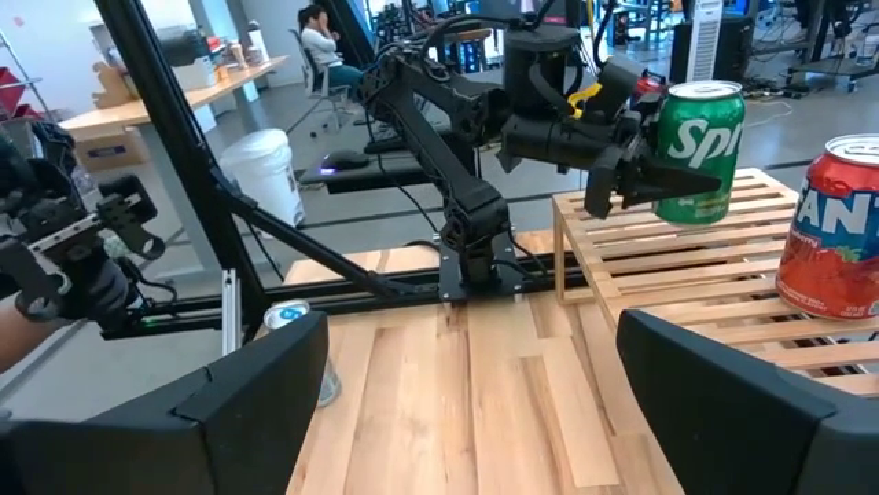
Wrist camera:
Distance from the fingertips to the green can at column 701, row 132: 347 mm.
